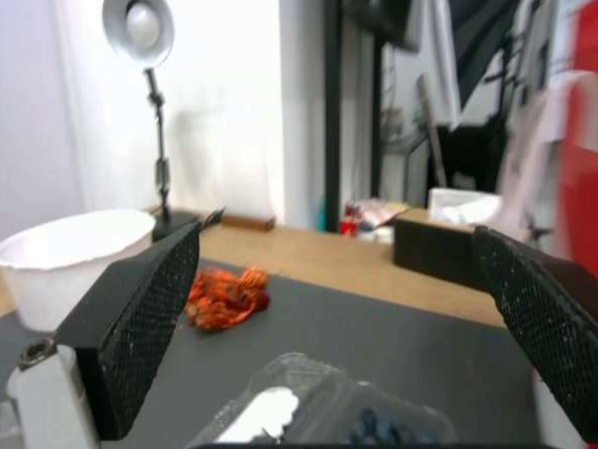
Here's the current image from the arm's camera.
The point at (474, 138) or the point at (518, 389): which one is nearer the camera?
point at (518, 389)

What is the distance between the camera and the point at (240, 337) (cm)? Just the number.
48.5

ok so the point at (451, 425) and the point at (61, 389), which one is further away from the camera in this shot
point at (451, 425)

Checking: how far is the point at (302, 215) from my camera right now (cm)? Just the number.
100.9

